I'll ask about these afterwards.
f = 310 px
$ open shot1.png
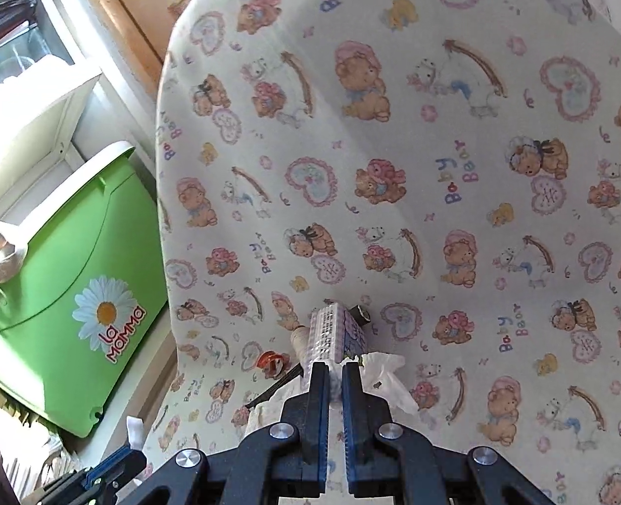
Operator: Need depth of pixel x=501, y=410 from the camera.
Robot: Somewhere near 143mm.
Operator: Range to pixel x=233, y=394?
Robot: Roughly 278mm from the viewpoint.
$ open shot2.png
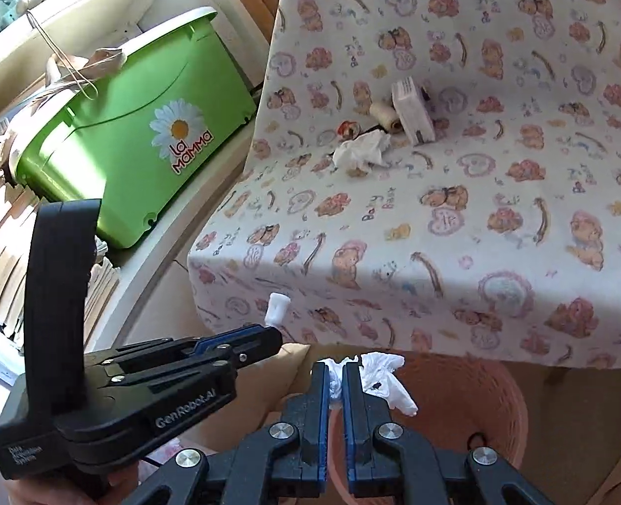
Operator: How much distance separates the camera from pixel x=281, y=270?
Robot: 250mm or so.
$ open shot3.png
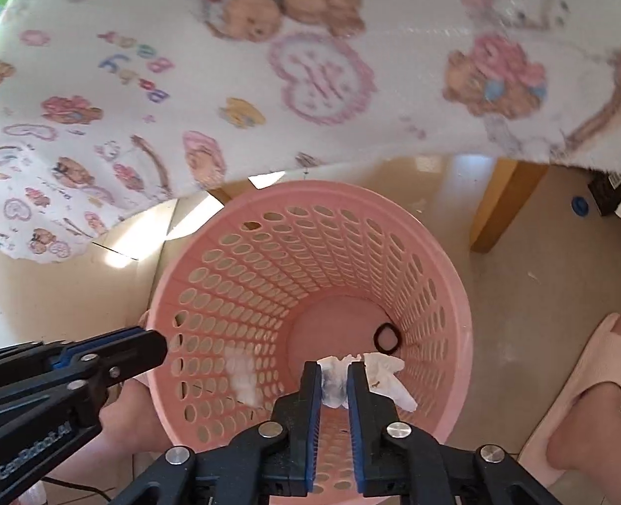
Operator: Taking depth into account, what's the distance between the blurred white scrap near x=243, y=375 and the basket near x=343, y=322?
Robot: It's about 147mm.
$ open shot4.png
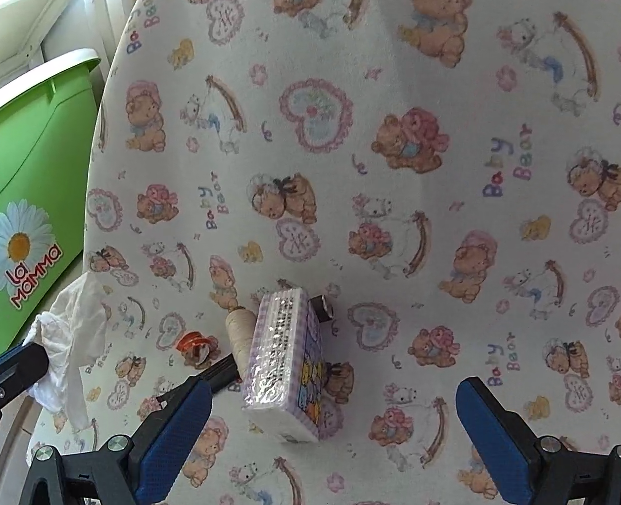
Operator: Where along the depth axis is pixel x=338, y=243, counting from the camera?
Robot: 167mm, roughly.
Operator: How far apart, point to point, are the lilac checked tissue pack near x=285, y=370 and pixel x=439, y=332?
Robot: It's about 106mm.
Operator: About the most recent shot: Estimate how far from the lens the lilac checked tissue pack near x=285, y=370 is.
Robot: Its depth is about 128mm.
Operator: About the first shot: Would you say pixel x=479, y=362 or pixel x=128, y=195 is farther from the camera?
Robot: Pixel x=128, y=195 is the more distant one.
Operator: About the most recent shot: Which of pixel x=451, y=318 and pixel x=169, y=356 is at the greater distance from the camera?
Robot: The more distant is pixel x=169, y=356.
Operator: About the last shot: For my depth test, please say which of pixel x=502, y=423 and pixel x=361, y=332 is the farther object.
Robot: Probably pixel x=361, y=332.
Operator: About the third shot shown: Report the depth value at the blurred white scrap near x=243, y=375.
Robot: Somewhere near 310mm.
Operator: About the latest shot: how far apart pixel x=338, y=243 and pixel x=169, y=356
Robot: I get 160mm.
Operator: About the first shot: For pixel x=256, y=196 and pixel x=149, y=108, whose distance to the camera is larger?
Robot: That's pixel x=149, y=108.
